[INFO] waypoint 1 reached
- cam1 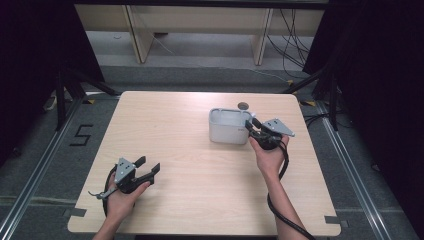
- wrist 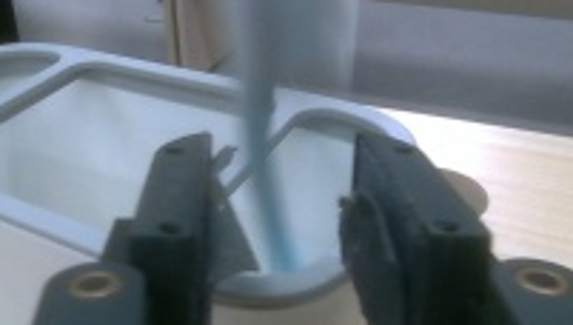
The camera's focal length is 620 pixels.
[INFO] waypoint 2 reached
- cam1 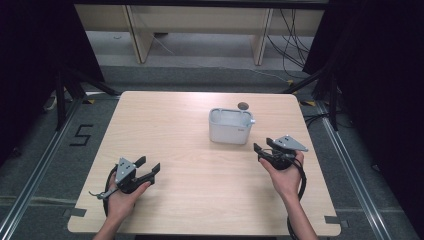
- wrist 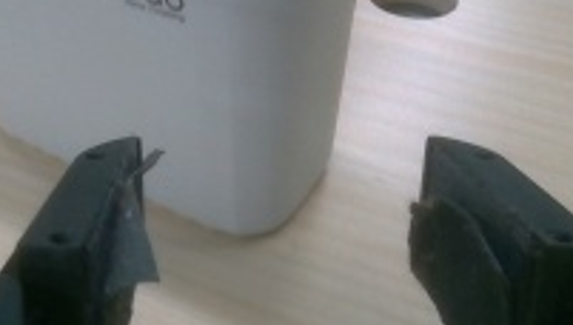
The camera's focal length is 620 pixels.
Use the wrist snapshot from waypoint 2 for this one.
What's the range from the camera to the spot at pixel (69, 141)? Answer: 24.0 cm
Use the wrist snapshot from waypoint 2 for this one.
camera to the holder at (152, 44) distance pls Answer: 17.9 cm
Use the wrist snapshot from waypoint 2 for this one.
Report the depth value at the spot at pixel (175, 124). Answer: 20.0 cm
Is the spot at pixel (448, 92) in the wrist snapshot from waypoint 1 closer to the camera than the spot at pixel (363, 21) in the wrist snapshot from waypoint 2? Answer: nope
